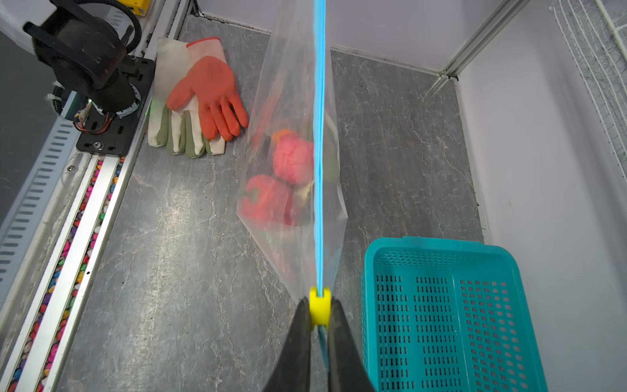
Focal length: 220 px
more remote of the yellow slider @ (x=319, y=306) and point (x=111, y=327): point (x=111, y=327)
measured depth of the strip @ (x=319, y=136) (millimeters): 104
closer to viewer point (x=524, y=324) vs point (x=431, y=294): point (x=524, y=324)
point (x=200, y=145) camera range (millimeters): 404
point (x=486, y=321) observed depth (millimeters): 373
